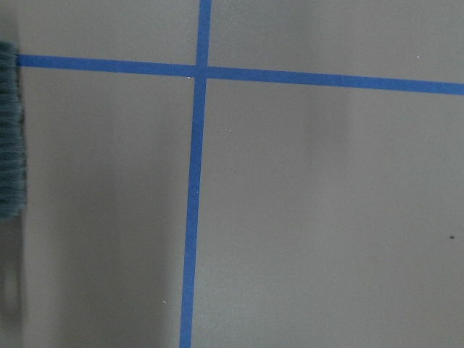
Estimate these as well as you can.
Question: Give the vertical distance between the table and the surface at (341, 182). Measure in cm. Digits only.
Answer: 0.0

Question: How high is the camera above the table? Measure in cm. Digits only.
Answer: 29.0

